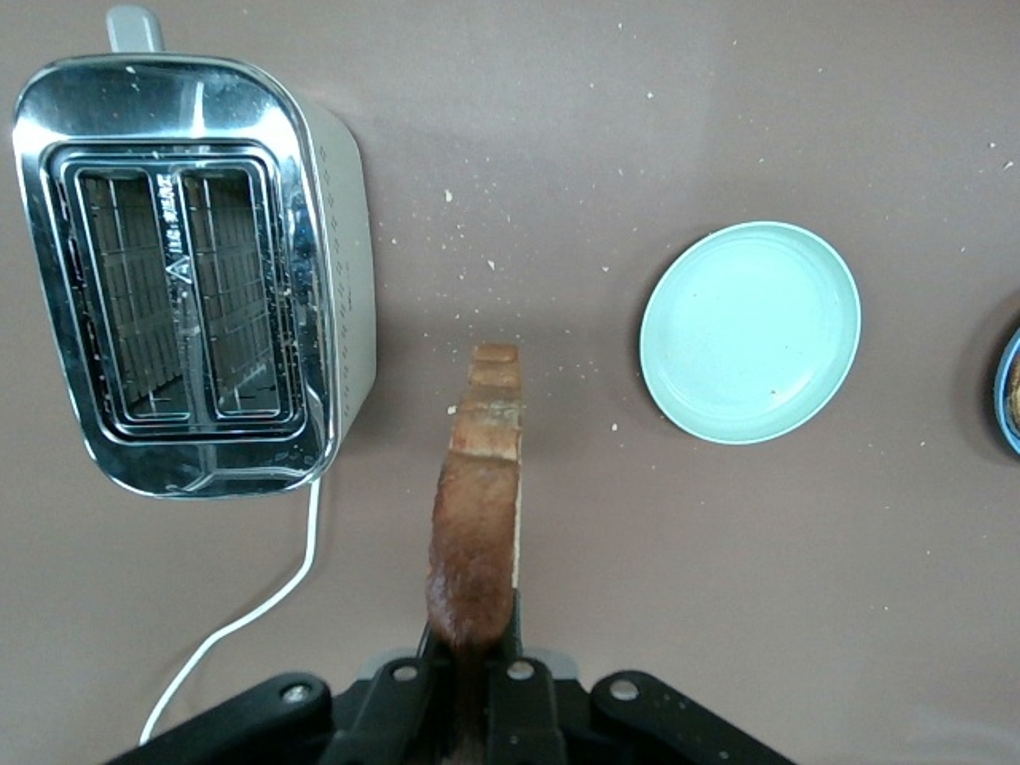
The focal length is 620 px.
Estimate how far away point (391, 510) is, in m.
0.587
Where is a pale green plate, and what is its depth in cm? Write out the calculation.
Pixel: (749, 333)
Endpoints: (639, 333), (859, 333)
Size in pixels = 859 - 639 = 220 px
Actual size ~ 20.0 cm
Depth = focal length * actual size / size in pixels = 620 * 20.0 / 220 = 56.4 cm
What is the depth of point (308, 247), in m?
0.337
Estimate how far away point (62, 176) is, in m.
0.317
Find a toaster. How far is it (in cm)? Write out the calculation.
Pixel: (337, 239)
Endpoints: (173, 54), (233, 497)
Size in pixels = sqrt((233 - 173)**2 + (497 - 54)**2) = 447 px
Actual size ~ 24.3 cm
Depth = focal length * actual size / size in pixels = 620 * 24.3 / 447 = 33.7 cm
